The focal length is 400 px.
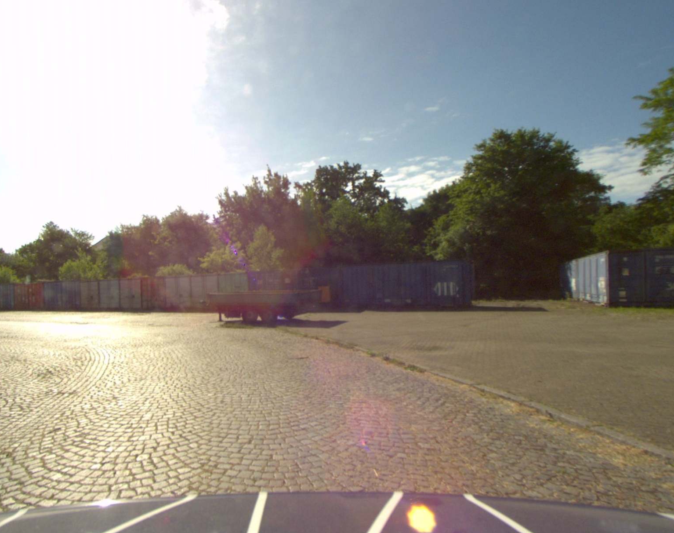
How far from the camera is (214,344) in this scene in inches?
438

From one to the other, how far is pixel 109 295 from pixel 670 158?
141 feet

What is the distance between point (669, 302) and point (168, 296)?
2779 cm

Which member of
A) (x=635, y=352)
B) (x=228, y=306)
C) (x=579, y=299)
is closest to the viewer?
(x=635, y=352)

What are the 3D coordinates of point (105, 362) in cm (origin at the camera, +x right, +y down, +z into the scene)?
(-560, 229, 869)

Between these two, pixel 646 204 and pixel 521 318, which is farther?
pixel 646 204

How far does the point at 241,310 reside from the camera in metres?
18.1

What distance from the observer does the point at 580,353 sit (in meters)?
9.81

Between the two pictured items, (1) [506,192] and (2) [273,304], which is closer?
(2) [273,304]

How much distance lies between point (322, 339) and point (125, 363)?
18.8 ft

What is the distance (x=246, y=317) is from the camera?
17575mm

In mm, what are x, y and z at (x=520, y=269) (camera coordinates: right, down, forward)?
(15052, 365, 37591)

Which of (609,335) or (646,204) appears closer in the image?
(609,335)

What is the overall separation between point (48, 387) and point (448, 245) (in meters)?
33.7

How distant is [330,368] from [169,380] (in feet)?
10.2

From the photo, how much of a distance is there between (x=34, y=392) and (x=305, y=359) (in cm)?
527

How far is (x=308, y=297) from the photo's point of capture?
682 inches

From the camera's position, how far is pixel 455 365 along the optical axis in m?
8.36

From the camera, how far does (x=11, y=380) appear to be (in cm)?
657

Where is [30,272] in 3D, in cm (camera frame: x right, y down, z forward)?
(-5480, 87, 6282)

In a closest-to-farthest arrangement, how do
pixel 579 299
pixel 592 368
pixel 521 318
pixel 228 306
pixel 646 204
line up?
pixel 592 368 → pixel 521 318 → pixel 228 306 → pixel 579 299 → pixel 646 204

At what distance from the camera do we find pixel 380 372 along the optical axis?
25.2 ft

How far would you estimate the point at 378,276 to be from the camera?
2391cm
